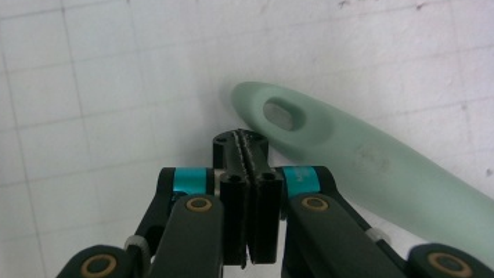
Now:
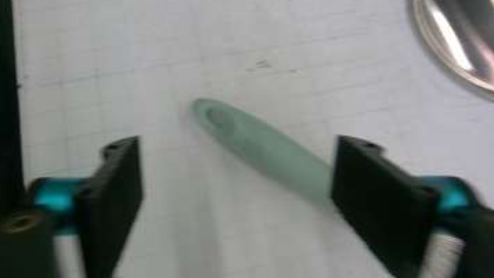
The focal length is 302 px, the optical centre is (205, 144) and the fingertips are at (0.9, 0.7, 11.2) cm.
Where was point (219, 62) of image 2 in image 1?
out of view
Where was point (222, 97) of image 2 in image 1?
[289, 56]
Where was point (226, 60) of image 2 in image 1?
out of view
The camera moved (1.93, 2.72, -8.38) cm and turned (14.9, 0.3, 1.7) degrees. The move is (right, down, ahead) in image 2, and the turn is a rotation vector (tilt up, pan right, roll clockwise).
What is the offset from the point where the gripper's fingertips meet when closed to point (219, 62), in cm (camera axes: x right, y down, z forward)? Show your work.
Match in image 1: out of view, so can't triangulate
Estimated depth ≈ 20.6 cm
Right of the camera = (x - centre x) × depth / focal length = (219 - 205) × 20.6 / 302 = 1.0 cm
Down from the camera = (y - centre y) × depth / focal length = (62 - 144) × 20.6 / 302 = -5.6 cm
Offset = (right, down, depth) - fingertips = (1.0, -5.6, 20.6) - (0.9, 0.7, 11.2) = (0.1, -6.3, 9.4) cm
Is that point where the fingertips would close? no
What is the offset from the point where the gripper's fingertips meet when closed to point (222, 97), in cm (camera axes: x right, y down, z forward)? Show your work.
Match in image 1: (289, 56)
Lens distortion: small
Without the rotation = (289, 56) rotated by (-14.9, -0.3, -1.7) degrees = (283, 135)
Disparity in x = 283 - 222 = 61 px
Pixels from centre = 283 - 205 = 78 px
Depth = (focal length × move right - pixels from centre × move ahead) / disparity = (302 × 1.93 - 78 × (-8.38)) / 61 = (582.86 - (-653.64)) / 61 = 1236.5 / 61 = 20.3 cm
Right of the camera = (x - centre x) × depth / focal length = (222 - 205) × 20.3 / 302 = 1.1 cm
Down from the camera = (y - centre y) × depth / focal length = (97 - 144) × 20.3 / 302 = -3.2 cm
Offset = (right, down, depth) - fingertips = (1.1, -3.2, 20.3) - (0.9, 0.7, 11.2) = (0.2, -3.9, 9.1) cm
Is that point where the fingertips would close? no
